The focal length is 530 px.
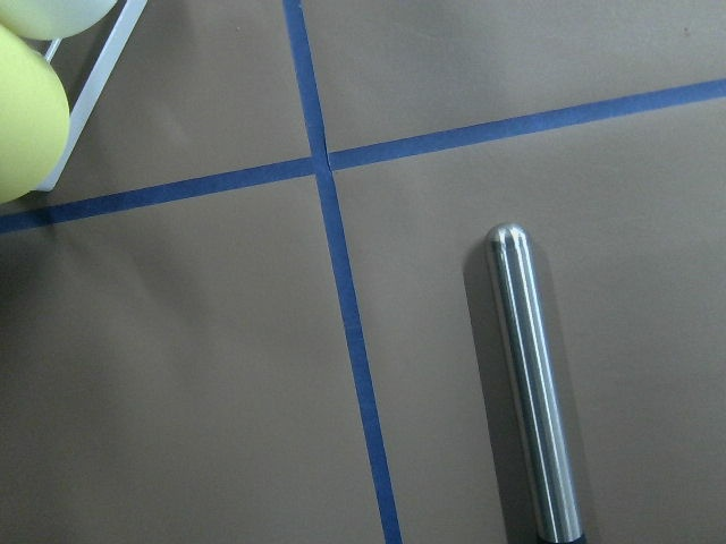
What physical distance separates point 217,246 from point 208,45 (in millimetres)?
109

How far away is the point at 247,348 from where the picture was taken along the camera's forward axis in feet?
0.99

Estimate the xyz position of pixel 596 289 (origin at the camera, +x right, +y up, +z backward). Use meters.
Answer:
(0.130, -0.008, -0.295)

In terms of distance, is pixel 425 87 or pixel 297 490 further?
pixel 297 490

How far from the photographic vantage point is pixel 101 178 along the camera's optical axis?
11.57 inches

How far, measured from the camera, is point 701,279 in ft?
0.96

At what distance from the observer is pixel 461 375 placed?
30.0cm

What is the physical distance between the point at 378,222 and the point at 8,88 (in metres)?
0.18

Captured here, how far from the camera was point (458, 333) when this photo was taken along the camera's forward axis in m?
0.30

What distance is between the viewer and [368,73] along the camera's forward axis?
0.941 ft

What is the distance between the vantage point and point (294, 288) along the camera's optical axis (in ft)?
0.98

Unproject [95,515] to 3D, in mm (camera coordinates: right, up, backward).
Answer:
(-158, -142, -310)

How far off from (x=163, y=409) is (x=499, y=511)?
0.20 meters

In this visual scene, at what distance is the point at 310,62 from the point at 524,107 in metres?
0.12

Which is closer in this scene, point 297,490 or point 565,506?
point 565,506

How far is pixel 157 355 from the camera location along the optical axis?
0.30 m

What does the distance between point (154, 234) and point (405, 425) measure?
7.03 inches

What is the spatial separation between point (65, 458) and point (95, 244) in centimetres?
12.7

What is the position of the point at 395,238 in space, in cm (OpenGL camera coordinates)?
(1.8, 2.0, -29.4)

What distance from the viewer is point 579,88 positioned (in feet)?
0.94
